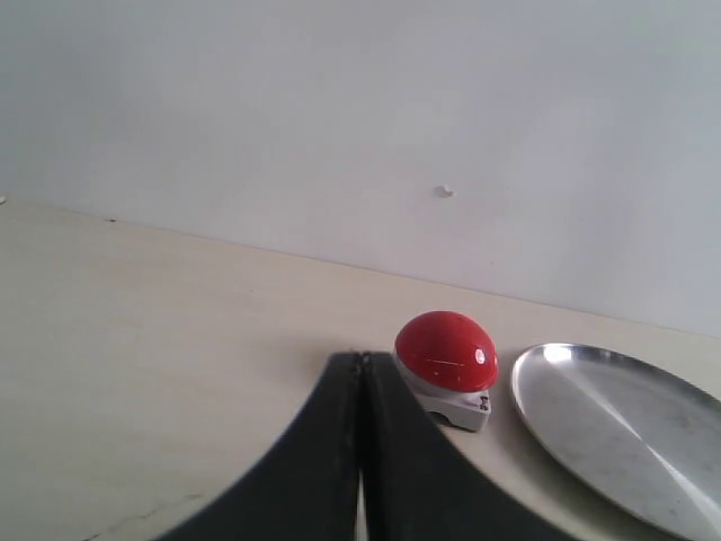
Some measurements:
Question: Estimate the distance between the camera and point [477, 224]. Use centimeters. Round it. Tell me briefly.
Answer: Roughly 65 centimeters.

Question: For this image, is the camera closer to point [294, 135] or not, when compared with point [133, 520]?
Answer: No.

Question: Which one is less deep in the scene, point [52, 503] or point [587, 320]? Answer in a sentence.
Answer: That would be point [52, 503].

